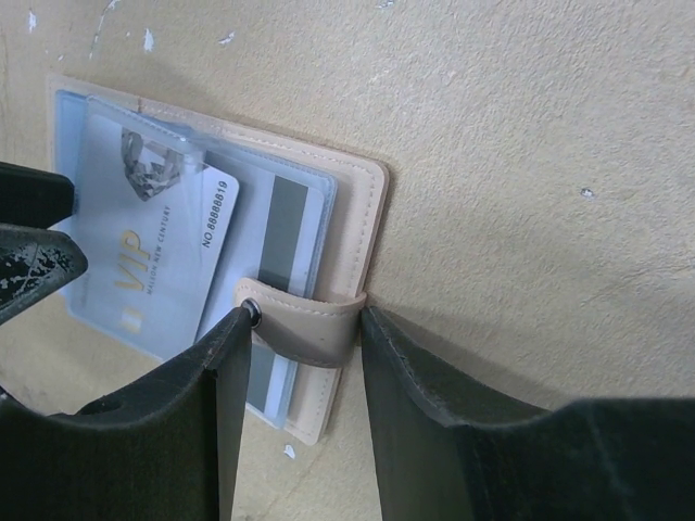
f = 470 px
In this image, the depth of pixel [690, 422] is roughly 0.03 m.
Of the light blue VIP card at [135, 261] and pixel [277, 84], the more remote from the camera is the light blue VIP card at [135, 261].
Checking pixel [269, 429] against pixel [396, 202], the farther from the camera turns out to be pixel [269, 429].
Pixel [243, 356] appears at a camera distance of 0.13 m.
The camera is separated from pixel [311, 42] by 0.14 m.
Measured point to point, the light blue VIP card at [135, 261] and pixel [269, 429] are 0.08 m apart.
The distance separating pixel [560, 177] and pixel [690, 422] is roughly 0.09 m.
